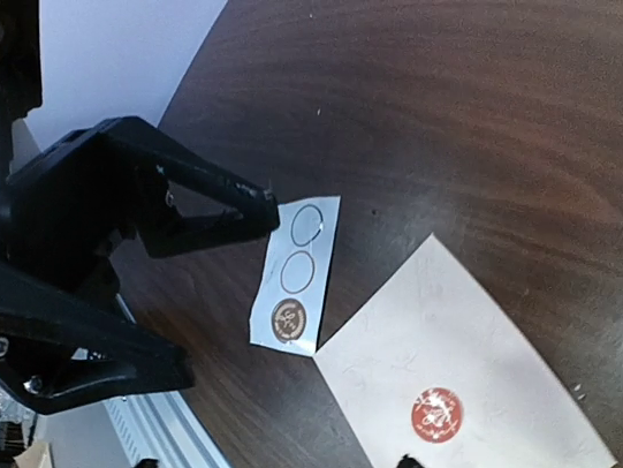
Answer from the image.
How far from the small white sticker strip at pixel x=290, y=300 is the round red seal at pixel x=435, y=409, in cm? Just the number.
13.2
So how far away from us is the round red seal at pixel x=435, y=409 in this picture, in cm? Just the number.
18.9
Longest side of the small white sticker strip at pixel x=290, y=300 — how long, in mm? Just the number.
115
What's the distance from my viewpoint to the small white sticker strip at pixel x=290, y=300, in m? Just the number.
0.285
